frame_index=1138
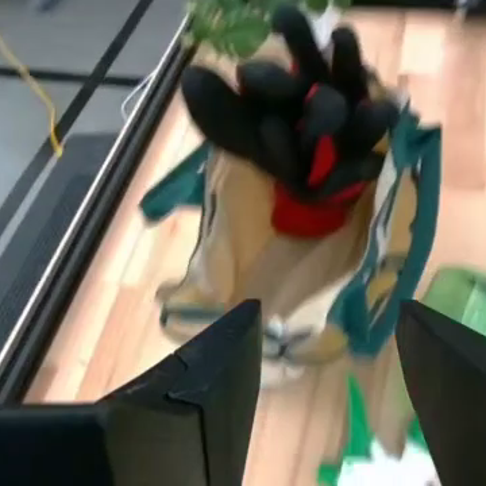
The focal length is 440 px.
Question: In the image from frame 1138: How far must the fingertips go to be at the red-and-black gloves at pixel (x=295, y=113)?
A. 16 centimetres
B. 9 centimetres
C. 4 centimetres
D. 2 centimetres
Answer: A

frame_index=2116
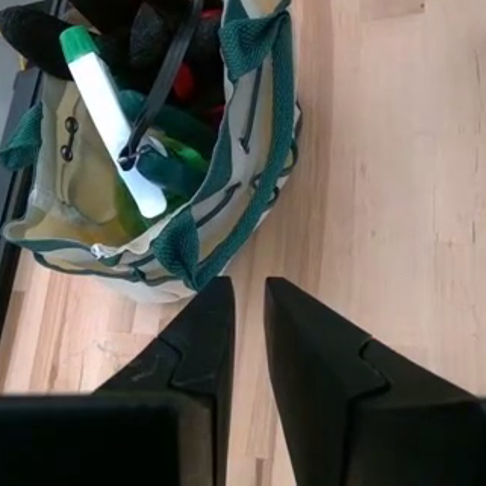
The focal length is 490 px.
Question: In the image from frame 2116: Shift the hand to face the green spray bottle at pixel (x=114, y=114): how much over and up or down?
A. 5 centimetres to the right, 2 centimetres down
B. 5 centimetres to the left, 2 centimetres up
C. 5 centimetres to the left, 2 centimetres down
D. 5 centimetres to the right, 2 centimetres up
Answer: B

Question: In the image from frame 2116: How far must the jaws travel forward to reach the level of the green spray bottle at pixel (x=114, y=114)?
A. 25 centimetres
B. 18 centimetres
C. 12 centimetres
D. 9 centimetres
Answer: C

